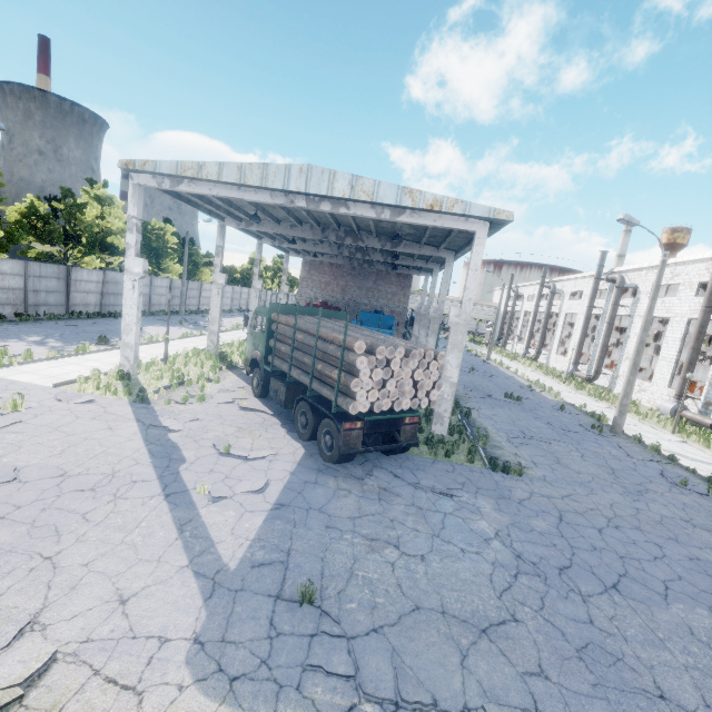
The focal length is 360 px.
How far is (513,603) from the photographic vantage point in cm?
600

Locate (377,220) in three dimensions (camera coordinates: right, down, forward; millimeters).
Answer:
(1017, -6336, 16688)

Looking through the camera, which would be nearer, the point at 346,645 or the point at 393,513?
the point at 346,645

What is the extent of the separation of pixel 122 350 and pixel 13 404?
4823 millimetres

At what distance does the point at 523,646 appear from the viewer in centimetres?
522

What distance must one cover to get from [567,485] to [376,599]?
8168mm

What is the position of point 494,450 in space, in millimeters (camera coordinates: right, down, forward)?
(5064, 3437, 13016)

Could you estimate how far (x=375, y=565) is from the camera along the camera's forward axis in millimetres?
6367

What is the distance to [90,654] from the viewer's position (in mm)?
4223

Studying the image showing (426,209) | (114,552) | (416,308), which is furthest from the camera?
(416,308)

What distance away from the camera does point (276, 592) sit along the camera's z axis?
5.49 metres

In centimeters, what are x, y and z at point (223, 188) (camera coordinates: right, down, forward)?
(-494, -622, 1323)

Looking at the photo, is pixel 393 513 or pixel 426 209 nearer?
pixel 393 513

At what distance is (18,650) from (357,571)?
446 cm

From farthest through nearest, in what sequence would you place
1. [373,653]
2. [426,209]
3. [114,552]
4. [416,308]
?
[416,308]
[426,209]
[114,552]
[373,653]

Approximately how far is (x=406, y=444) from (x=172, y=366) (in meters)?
11.7

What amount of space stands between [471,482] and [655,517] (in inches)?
198

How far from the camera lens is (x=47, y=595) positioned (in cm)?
486

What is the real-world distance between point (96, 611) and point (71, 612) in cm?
28

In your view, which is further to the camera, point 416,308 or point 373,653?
point 416,308

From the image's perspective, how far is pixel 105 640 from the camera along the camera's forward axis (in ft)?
14.5

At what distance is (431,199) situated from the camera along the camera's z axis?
12.2 meters

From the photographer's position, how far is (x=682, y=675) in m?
5.16
